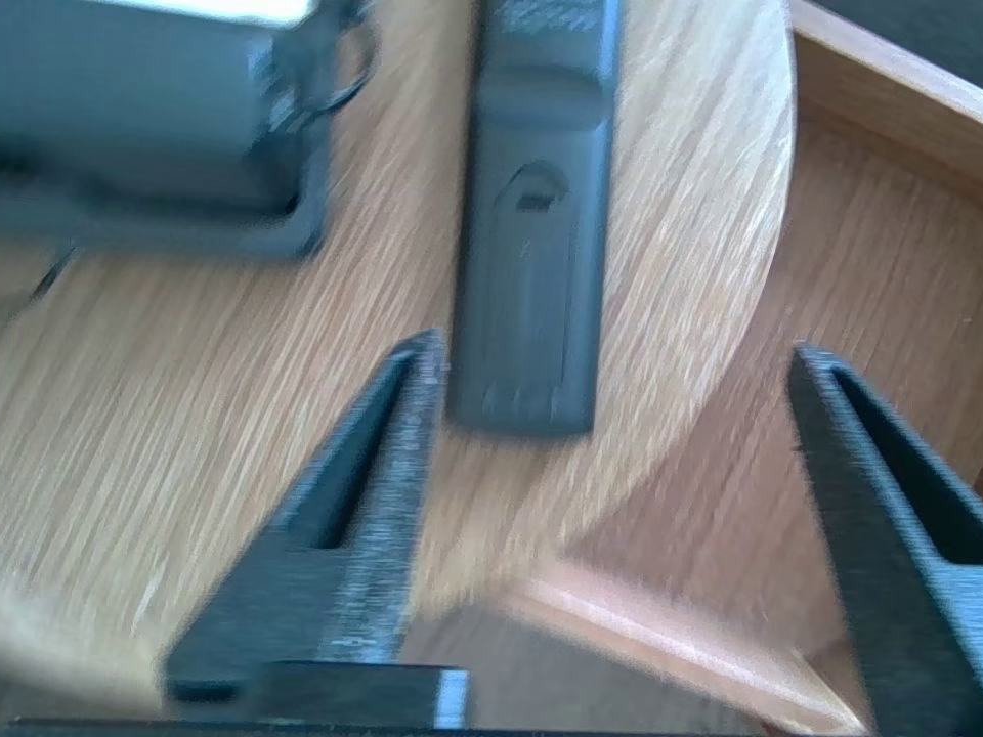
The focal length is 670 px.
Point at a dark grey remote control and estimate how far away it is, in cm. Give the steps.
Pixel: (524, 370)
Edge pixels: (465, 210), (606, 220)
Size in the image = √((606 − 465)² + (220 − 210)²) = 141 px
Physical size ≈ 4.4 cm
Distance from the camera = focal length × physical size ÷ size in the image = 670 × 4.4 ÷ 141 = 20.9 cm
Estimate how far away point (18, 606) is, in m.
0.22
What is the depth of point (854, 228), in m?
0.34
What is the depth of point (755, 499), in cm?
33.9
